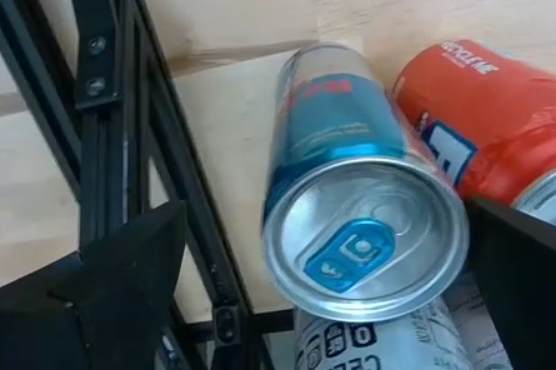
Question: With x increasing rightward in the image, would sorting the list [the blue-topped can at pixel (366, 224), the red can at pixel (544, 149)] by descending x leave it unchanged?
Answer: No.

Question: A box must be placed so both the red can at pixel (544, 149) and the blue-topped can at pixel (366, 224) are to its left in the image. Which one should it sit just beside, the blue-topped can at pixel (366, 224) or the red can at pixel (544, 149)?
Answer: The red can.

